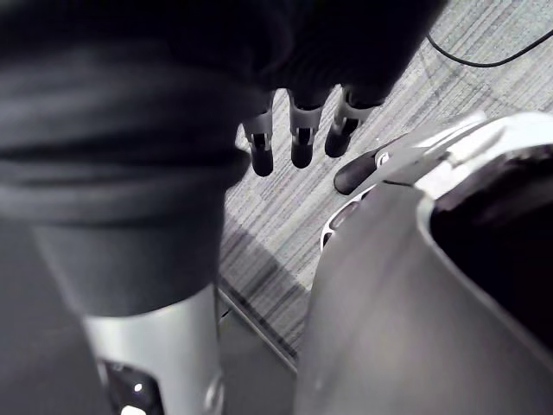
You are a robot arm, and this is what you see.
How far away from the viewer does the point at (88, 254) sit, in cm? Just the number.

5.2

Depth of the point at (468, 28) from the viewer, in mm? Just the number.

480

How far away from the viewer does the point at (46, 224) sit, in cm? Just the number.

4.9

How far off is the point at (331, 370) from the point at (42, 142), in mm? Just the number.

103

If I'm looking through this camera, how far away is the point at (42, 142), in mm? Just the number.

44

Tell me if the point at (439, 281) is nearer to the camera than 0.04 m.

no

